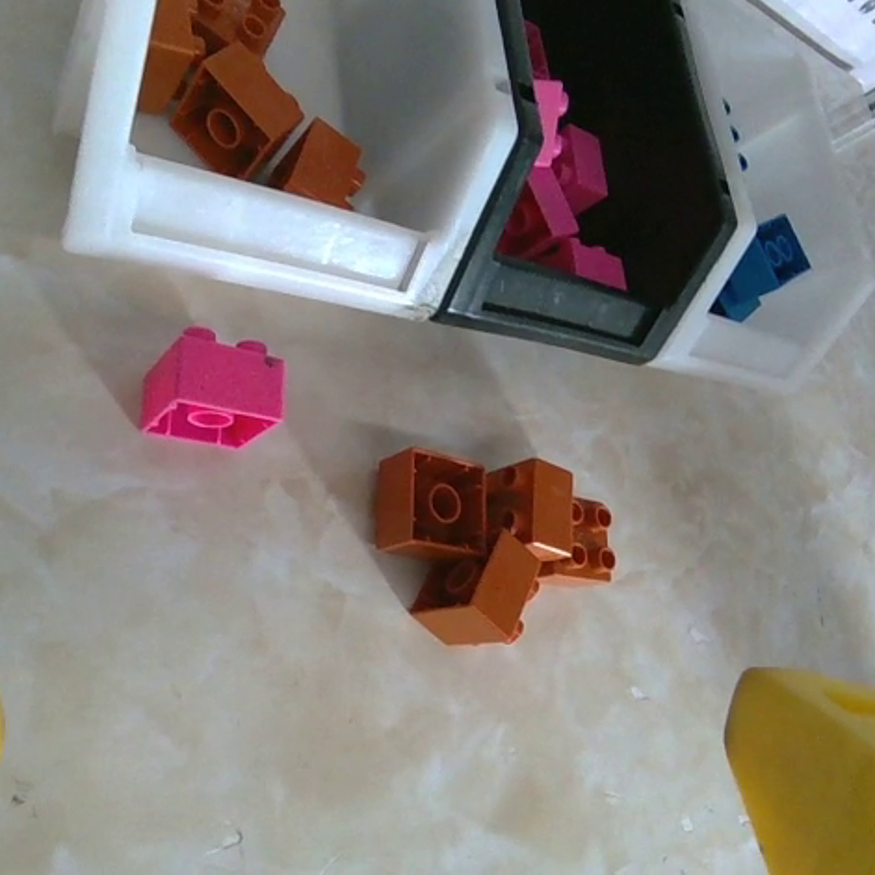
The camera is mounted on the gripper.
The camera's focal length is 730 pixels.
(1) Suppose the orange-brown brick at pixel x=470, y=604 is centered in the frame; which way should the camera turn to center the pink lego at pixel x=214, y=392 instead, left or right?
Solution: left
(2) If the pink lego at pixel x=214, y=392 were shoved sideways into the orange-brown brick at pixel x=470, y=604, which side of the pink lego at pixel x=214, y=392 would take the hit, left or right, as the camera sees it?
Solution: right
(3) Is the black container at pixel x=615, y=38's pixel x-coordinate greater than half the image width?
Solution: yes
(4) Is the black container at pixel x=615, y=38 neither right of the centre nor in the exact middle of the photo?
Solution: no
